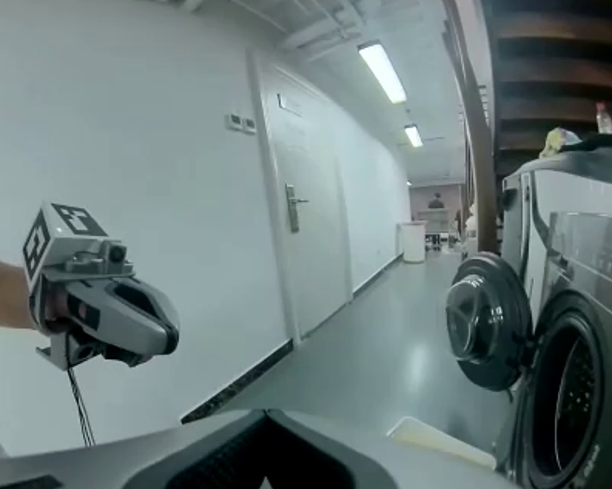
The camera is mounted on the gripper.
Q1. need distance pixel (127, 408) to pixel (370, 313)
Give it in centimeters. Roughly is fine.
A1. Around 204 centimeters

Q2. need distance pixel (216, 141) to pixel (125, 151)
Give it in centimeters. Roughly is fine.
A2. Around 50 centimeters

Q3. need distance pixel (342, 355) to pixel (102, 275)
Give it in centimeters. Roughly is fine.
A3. Around 154 centimeters

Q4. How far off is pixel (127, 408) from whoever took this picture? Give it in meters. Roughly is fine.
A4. Around 0.60 meters

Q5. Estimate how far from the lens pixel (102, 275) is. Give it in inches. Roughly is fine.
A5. Around 7 inches

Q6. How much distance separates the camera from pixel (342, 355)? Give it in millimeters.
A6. Around 1457 millimeters

